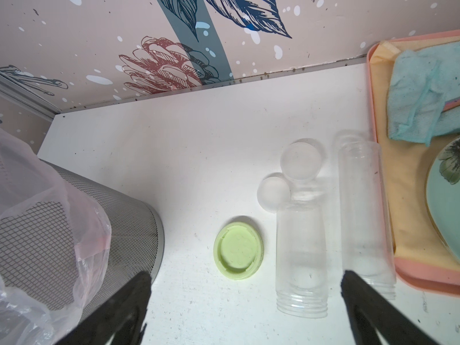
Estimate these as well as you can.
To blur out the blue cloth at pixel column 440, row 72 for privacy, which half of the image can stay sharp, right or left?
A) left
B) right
A) left
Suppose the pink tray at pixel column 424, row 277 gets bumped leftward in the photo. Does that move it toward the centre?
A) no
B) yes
B) yes
